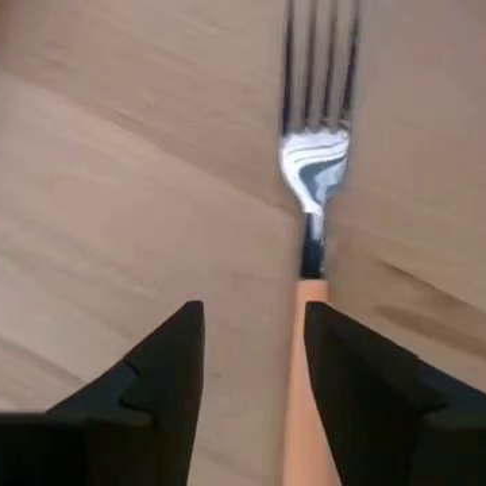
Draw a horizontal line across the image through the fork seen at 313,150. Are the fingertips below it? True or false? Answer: True.
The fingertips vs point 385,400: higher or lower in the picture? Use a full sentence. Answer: In the picture, the fingertips appear higher than point 385,400.
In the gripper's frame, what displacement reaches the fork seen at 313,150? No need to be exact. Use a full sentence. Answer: The hand-frame displacement from the fingertips to the fork seen at 313,150 is 0.02 meters to the right, 0.03 meters up and 0.05 meters forward.
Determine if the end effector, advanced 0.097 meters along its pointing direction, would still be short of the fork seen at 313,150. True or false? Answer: false
